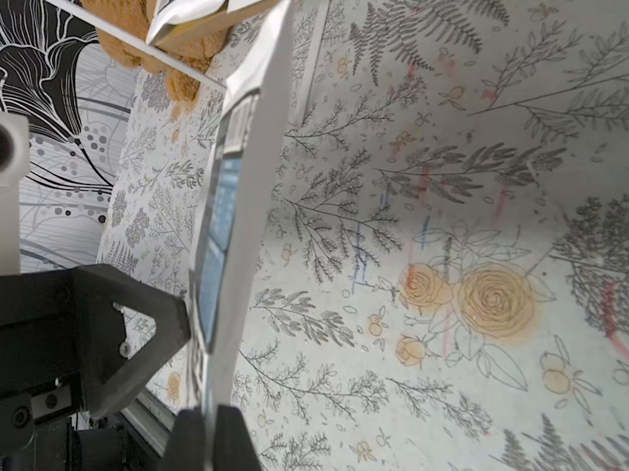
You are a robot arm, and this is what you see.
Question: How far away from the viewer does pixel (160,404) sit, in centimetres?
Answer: 45.1 centimetres

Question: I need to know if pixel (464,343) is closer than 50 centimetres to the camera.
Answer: Yes

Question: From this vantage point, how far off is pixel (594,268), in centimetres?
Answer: 24.2 centimetres

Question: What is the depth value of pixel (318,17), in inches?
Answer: 15.5 inches

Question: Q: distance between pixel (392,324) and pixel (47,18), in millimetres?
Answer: 734 millimetres

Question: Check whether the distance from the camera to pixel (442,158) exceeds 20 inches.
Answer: No

